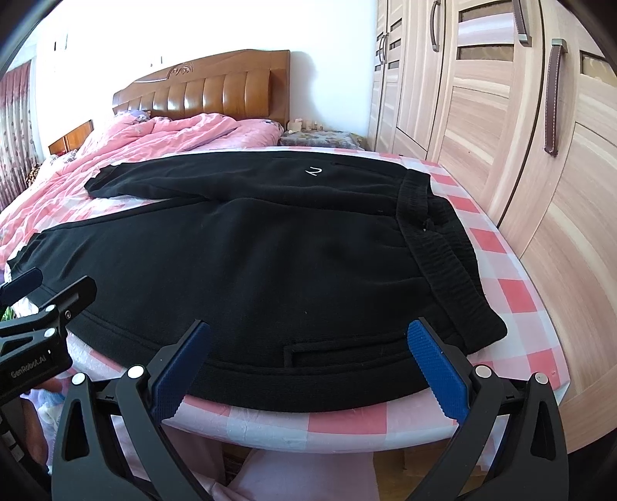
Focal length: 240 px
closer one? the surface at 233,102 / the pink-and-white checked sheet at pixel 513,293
The pink-and-white checked sheet at pixel 513,293.

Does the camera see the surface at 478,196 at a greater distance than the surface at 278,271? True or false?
True.

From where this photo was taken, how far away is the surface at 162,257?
245 millimetres.

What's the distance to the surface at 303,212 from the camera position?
295 millimetres.

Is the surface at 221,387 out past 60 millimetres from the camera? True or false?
True.

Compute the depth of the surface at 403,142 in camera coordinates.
832 millimetres.

